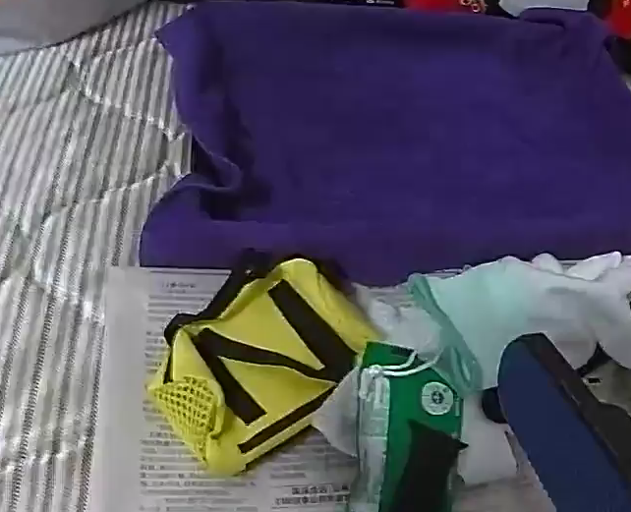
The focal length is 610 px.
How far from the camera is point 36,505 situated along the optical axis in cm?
23.1

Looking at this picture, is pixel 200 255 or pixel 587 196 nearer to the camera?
pixel 200 255

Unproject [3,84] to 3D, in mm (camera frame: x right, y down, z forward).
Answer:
(-223, -119, 378)

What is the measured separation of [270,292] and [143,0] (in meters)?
0.30

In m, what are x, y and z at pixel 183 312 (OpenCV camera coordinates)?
(-0.065, 0.029, 0.296)

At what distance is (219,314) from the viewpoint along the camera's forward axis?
0.910 ft

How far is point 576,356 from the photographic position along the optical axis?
0.29 metres

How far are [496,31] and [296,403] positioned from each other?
33.2cm

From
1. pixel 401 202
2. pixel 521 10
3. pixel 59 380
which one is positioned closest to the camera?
pixel 59 380

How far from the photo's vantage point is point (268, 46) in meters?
0.41

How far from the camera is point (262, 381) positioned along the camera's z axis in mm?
269

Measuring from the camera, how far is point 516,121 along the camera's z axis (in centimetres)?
41.6

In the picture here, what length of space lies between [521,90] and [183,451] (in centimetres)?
35.5

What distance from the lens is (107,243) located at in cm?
31.7

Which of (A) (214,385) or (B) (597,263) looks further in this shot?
(B) (597,263)

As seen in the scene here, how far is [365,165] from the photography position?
0.37m

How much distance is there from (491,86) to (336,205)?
0.590 feet

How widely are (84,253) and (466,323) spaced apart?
0.668 feet

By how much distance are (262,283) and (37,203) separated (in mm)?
147

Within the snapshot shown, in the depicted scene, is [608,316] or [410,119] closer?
[608,316]

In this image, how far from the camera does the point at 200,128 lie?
325mm

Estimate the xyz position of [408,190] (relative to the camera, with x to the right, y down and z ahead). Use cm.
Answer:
(5.7, -3.9, 36.2)

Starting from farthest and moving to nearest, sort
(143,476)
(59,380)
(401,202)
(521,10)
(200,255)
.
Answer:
(521,10) > (401,202) > (200,255) > (59,380) > (143,476)
